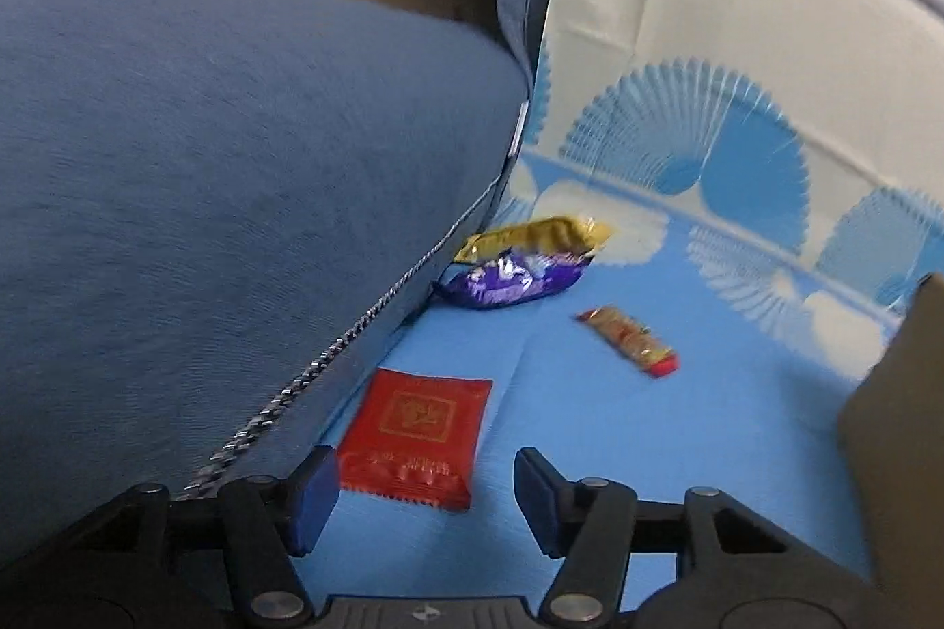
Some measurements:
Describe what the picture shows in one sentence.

A black two-fingered gripper reaches toward a red square packet on a blue patterned cloth, with purple, yellow and gold wrapped items further back and a dark blue fabric object on the left.

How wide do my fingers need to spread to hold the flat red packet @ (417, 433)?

Approximately 5.4 cm

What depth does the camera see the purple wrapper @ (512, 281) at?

Approximately 31.0 cm

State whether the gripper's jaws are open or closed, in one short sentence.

The gripper's jaws are open.

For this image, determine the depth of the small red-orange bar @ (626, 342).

Approximately 28.9 cm

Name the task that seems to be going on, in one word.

Grasping

